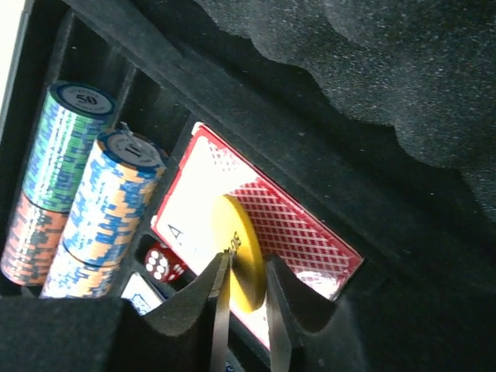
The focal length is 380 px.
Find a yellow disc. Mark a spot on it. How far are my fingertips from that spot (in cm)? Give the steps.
Where the fingertips would meet: pixel (247, 259), depth ≈ 14.6 cm
Yellow disc: pixel (234, 237), depth ≈ 14.9 cm
Forward = object depth - fingertip depth = 14.9 - 14.6 = 0.3 cm
Right of the fingertips ≈ -0.5 cm
Down from the fingertips ≈ -0.8 cm
Straight-line distance = sqrt(forward^2 + right^2 + down^2) = sqrt(0.3^2 + (-0.5)^2 + (-0.8)^2) = 1.0 cm
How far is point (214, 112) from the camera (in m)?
0.123
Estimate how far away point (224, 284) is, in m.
0.108
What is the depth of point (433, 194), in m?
0.099
